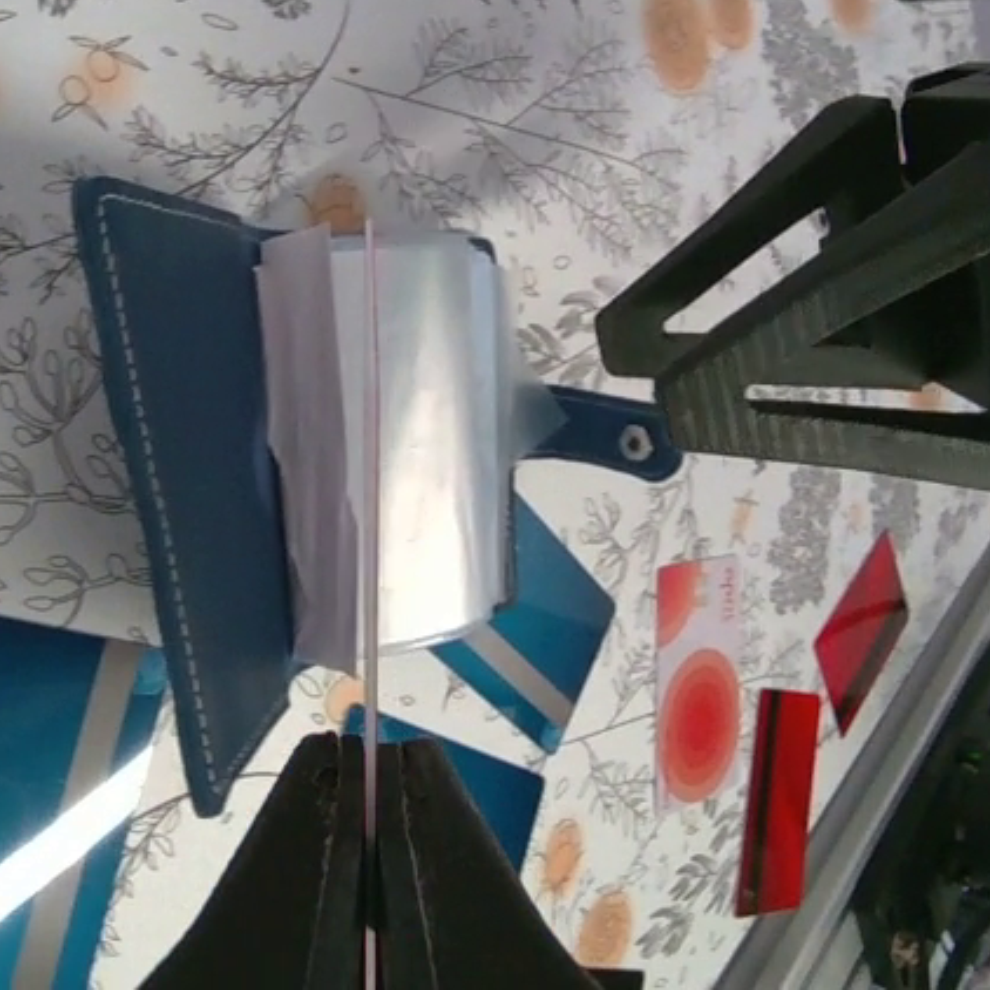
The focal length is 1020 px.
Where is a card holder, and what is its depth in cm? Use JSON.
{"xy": [165, 249], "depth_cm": 17.5}
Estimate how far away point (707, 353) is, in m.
0.180
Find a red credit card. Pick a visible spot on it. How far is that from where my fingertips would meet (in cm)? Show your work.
Where the fingertips would meet: at (373, 791), depth ≈ 9.5 cm
Red credit card: at (787, 709), depth ≈ 40.0 cm
Ahead = object depth - fingertip depth = 40.0 - 9.5 = 30.5 cm
Right of the fingertips ≈ 17.0 cm
Down from the fingertips ≈ 7.9 cm
Total distance = sqrt(ahead^2 + right^2 + down^2) = sqrt(30.5^2 + 17.0^2 + 7.9^2) = 35.8 cm
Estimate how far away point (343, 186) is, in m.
0.252
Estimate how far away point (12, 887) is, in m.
0.197
